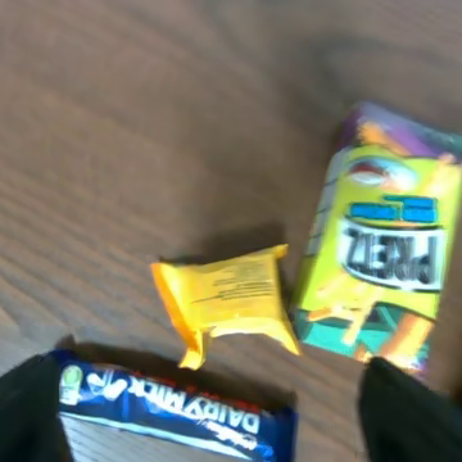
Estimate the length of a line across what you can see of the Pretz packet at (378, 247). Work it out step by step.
Physical size ≈ 14.6 cm
Endpoints: (353, 356), (409, 120)
Apparent size = √((409 − 353)² + (356 − 120)²) = 243 px
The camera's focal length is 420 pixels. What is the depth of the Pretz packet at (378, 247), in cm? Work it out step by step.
Depth = focal length × physical size / apparent size = 420 × 14.6 / 243 = 25.2 cm
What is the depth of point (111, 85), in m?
0.273
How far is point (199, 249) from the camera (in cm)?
26.1
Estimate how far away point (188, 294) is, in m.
0.227
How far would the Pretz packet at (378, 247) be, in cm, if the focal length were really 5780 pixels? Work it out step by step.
Depth = focal length × physical size / apparent size = 5780 × 14.6 / 243 = 347.3 cm
